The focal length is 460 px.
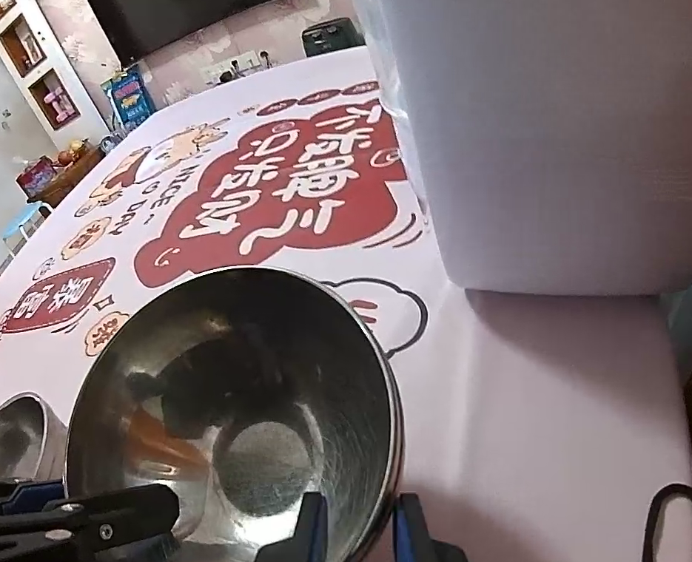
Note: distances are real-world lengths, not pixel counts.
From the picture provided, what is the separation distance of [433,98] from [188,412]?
0.156m

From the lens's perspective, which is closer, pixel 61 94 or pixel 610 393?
pixel 610 393

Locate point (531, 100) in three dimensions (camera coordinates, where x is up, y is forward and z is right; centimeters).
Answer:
(7.1, 15.0, 6.6)

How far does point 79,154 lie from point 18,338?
243.7 centimetres

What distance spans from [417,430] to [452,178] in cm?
11.7

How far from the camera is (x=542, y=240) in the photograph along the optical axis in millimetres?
196

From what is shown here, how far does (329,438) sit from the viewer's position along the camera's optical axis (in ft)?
0.509

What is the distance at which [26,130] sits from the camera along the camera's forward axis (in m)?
3.101

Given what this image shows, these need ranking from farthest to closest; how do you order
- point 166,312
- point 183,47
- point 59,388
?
point 183,47 → point 59,388 → point 166,312

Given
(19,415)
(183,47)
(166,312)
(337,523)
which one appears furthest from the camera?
(183,47)

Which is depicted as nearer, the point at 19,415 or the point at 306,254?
the point at 19,415

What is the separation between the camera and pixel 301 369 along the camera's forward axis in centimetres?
16.4

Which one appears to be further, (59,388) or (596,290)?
(59,388)

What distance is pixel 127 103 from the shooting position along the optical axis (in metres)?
2.272

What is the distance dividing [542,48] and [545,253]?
10.0 centimetres

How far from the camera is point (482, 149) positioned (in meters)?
0.171

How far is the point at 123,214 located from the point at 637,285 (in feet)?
1.864

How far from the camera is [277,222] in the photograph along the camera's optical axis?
384mm

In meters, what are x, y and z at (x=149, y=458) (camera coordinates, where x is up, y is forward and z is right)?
(-0.067, 0.158, -0.079)

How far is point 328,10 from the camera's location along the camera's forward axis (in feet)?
6.098

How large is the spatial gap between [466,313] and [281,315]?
12.5 cm

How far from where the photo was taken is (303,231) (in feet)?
1.182

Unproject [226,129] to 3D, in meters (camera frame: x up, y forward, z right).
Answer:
(0.237, 0.649, -0.178)
